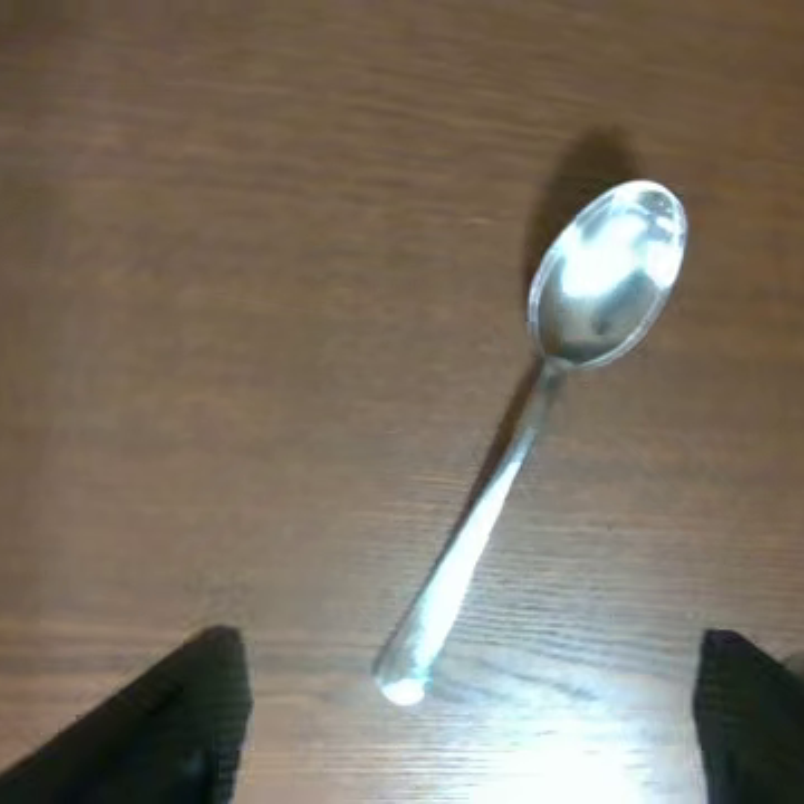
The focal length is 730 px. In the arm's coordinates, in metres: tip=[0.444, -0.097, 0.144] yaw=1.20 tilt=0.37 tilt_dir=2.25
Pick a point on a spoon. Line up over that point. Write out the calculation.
Spoon: pixel (606, 278)
Spot straight below the gripper: (378, 454)
Error right in the image ≈ 0.074 m
Error up in the image ≈ 0.059 m
Image right, in the arm's axes = (cos(yaw), sin(yaw)) = (cos(1.20), sin(1.20)) = (0.362, 0.932)
Image up, in the arm's axes = (-sin(yaw), cos(yaw)) = (-0.932, 0.362)
Move = error right × image right + error up × image up = 0.074 × (0.362, 0.932) + 0.059 × (-0.932, 0.362) = (-0.028, 0.090) m
New position = tip + move = (0.444, -0.097) + (-0.028, 0.090) = (0.416, -0.007) m
Distance to move = √((-0.028)² + 0.090²) = 0.094 m
Lined up before the move (within 0.02 m)? 0.094 ≥ 0.02, so no
